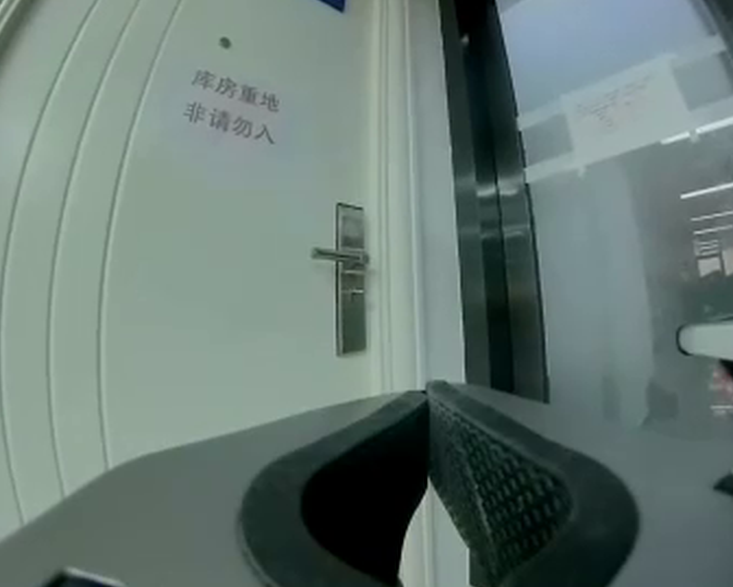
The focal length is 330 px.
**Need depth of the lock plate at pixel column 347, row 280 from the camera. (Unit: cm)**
Depth: 73.2 centimeters.

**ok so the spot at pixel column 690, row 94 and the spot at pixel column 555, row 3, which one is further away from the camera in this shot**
The more distant is the spot at pixel column 555, row 3.

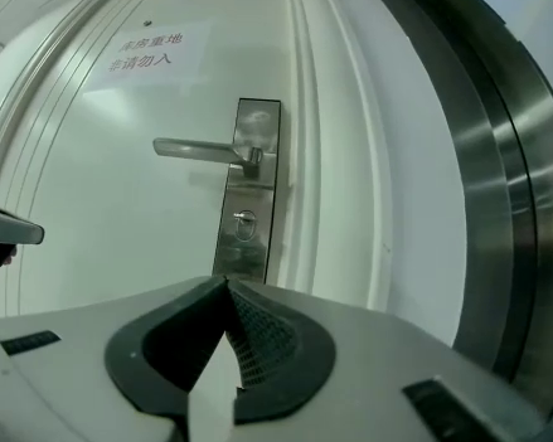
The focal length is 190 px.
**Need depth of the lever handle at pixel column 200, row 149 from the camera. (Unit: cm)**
Depth: 18.7 centimeters.

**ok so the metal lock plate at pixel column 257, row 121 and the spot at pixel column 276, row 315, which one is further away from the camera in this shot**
The more distant is the metal lock plate at pixel column 257, row 121.

